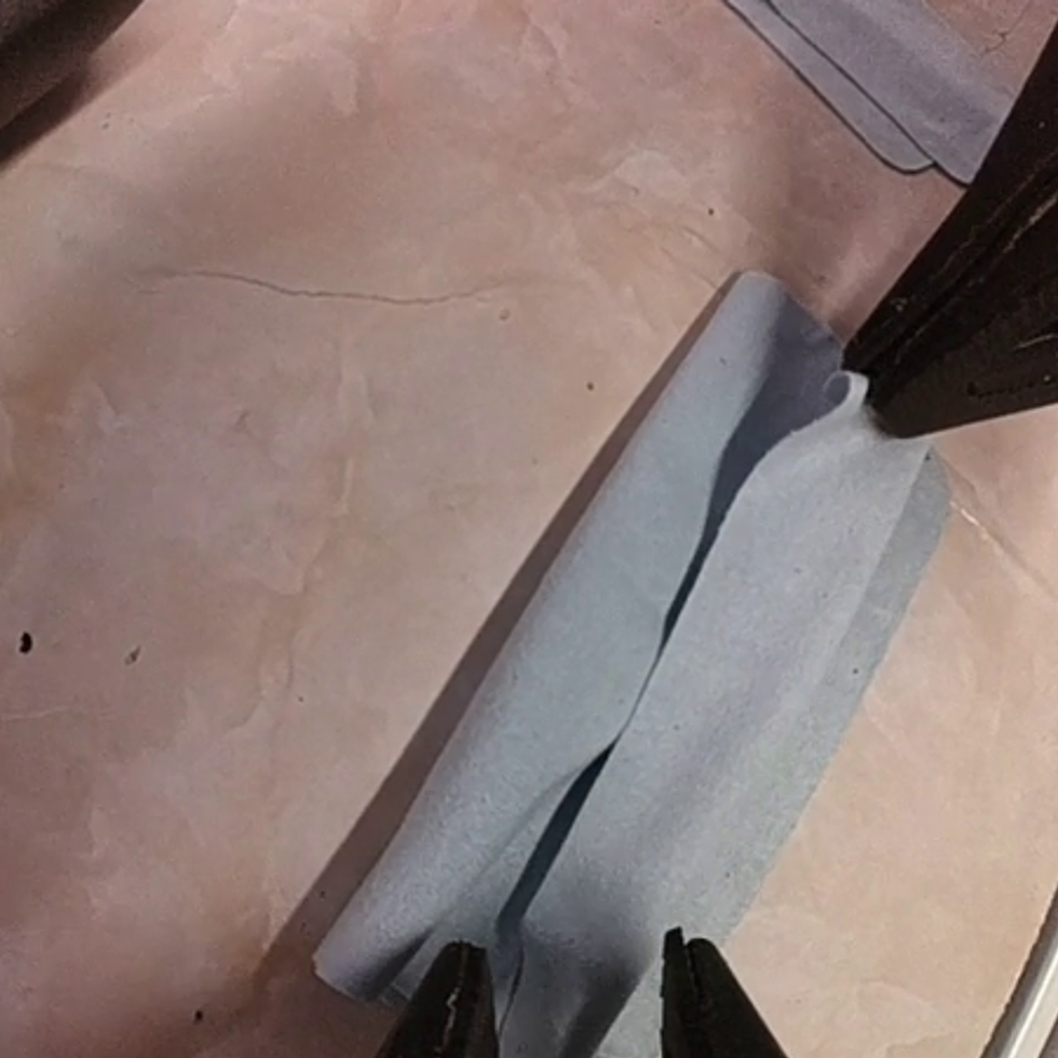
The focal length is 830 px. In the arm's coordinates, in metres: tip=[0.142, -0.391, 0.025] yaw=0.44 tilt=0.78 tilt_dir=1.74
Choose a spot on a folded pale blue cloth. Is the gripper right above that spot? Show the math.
Folded pale blue cloth: at (683, 704)
Spot straight below the gripper: (550, 954)
Error right in the image ≈ 0.021 m
Error up in the image ≈ 0.037 m
Image right, in the arm's axes = (cos(yaw), sin(yaw)) = (cos(0.44), sin(0.44)) = (0.905, 0.426)
Image up, in the arm's axes = (-sin(yaw), cos(yaw)) = (-0.426, 0.905)
Move = error right × image right + error up × image up = 0.021 × (0.905, 0.426) + 0.037 × (-0.426, 0.905) = (0.003, 0.042) m
Goal = tip + move = (0.142, -0.391) + (0.003, 0.042) = (0.145, -0.349) m
Length of the move = √(0.003² + 0.042²) = 0.042 m
Lined up (within 0.02 m)? 0.042 ≥ 0.02, so no
